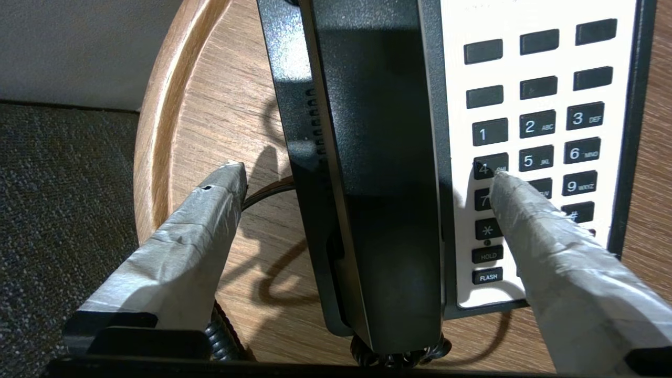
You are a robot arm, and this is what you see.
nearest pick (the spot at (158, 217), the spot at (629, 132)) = spot at (629, 132)
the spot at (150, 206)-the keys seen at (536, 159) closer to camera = keys seen at (536, 159)
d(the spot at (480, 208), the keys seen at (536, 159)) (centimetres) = 3.0
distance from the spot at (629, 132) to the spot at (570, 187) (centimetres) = 3.0
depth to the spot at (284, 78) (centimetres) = 13.6
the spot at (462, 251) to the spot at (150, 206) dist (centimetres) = 16.9
